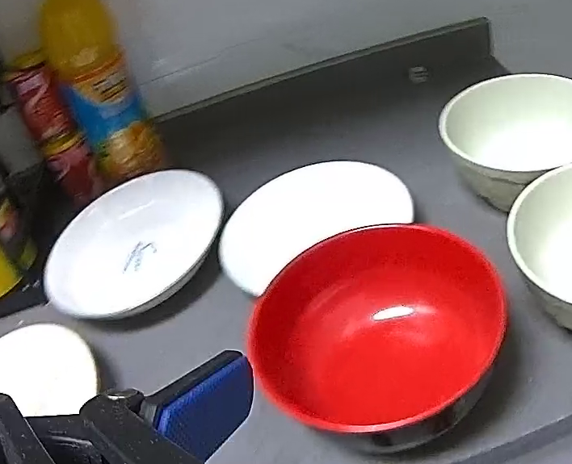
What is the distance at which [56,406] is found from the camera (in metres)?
0.482

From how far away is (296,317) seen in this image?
41.6cm

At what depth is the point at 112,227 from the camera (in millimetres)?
631

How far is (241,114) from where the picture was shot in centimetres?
72.1

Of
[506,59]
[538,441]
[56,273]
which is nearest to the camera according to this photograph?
[538,441]

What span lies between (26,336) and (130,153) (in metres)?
0.233

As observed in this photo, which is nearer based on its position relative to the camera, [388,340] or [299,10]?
[388,340]

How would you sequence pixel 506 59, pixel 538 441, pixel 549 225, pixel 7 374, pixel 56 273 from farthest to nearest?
pixel 506 59, pixel 56 273, pixel 7 374, pixel 549 225, pixel 538 441

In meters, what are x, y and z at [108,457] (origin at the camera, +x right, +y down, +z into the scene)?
(-0.028, 0.032, 0.081)

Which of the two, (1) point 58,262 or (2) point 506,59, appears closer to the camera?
(1) point 58,262

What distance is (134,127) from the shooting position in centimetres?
64.1

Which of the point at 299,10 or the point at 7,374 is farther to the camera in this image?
the point at 299,10

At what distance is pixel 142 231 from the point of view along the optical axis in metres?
0.624

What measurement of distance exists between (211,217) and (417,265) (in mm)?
233

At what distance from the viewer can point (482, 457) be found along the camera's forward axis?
0.351 metres

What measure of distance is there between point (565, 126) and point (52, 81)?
1.790ft

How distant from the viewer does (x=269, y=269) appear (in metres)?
0.522

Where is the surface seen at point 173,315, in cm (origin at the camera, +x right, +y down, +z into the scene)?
(-10.4, 7.4, 53.1)

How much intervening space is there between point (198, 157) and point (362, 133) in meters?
0.204

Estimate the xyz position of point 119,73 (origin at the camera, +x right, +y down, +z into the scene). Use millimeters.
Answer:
(-184, -164, 608)

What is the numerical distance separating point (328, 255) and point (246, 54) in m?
0.361

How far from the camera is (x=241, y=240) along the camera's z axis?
1.769 ft

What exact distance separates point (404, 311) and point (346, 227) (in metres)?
0.136
